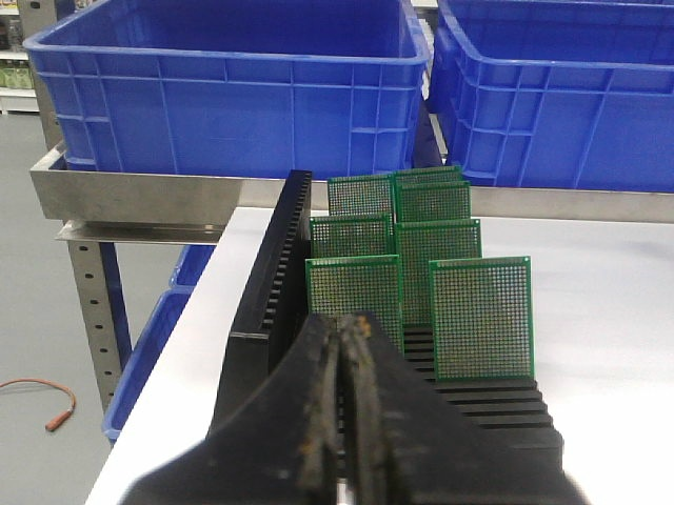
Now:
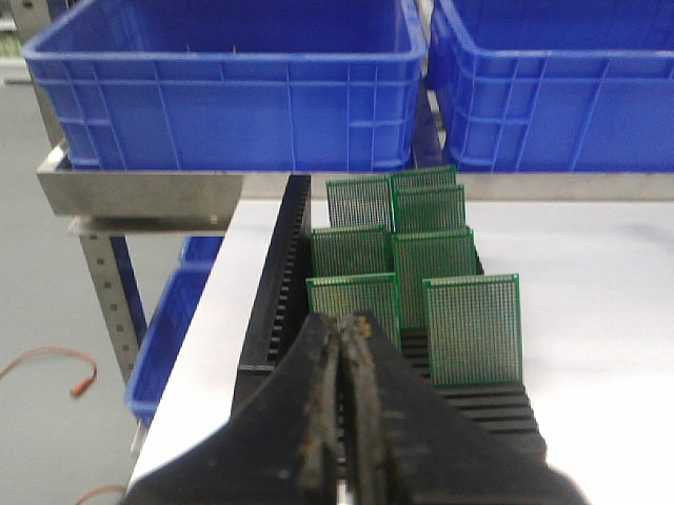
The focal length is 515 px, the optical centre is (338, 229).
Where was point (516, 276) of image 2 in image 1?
[527, 259]
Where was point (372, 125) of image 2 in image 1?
[374, 131]
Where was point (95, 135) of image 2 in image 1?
[93, 133]
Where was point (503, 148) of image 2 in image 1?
[506, 163]
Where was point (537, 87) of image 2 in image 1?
[541, 97]
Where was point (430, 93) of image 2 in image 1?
[432, 116]
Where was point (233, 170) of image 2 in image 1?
[231, 177]
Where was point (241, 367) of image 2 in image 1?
[232, 335]
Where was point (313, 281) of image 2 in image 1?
[312, 261]
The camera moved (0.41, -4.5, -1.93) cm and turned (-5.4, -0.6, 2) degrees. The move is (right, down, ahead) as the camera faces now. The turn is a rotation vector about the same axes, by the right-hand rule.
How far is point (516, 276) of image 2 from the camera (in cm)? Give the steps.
Match in image 1: (527, 259)
Lens distortion: small
With the camera's turn undone = (527, 259) rotated by (5.4, 0.6, -2) degrees = (533, 204)
Parallax in y = 204 - 276 = -72 px
Pixels from centre = 204 - 229 = -25 px
Depth = (focal length * move down - pixels from centre * move ahead) / parallax = (515 * (-4.5) - (-25) * (-1.93)) / (-72) = (-2317.5 - 48.25) / (-72) = -2365.75 / (-72) = 32.9 cm
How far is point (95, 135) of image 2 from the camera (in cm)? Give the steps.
Match in image 1: (93, 133)
Lens distortion: small
With the camera's turn undone = (93, 133) rotated by (5.4, 0.6, -2) degrees = (90, 91)
Parallax in y = 91 - 135 = -44 px
Pixels from centre = 91 - 229 = -138 px
Depth = (focal length * move down - pixels from centre * move ahead) / parallax = (515 * (-4.5) - (-138) * (-1.93)) / (-44) = (-2317.5 - 266.34) / (-44) = -2583.84 / (-44) = 58.7 cm
